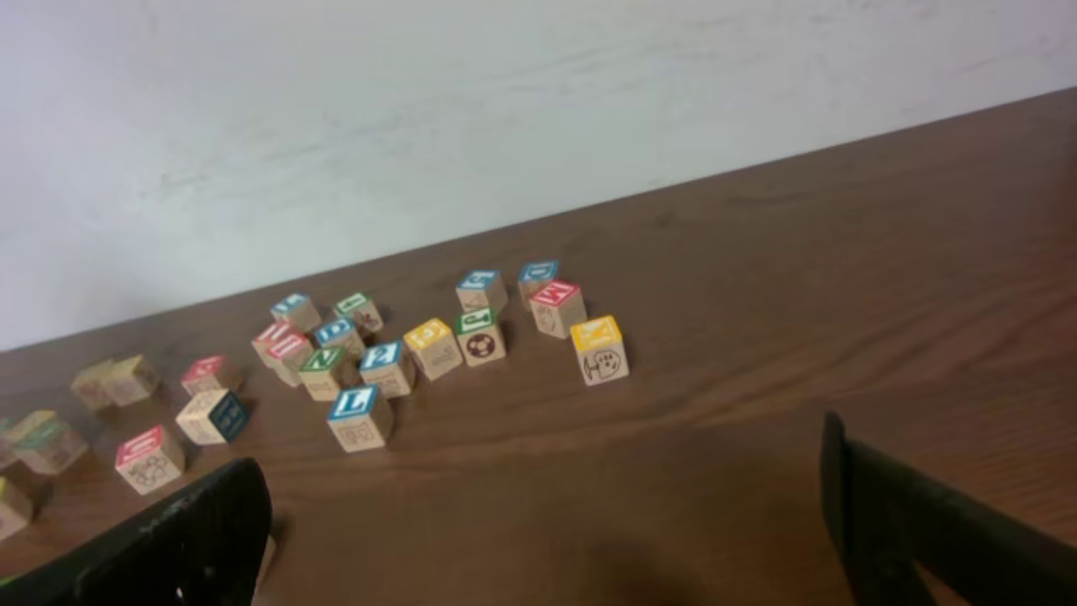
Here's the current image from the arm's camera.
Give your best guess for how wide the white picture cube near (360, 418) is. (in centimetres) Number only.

4.1

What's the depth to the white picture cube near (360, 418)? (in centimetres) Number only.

35.3

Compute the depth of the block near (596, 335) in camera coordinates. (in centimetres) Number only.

35.9

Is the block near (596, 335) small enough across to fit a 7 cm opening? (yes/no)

Yes

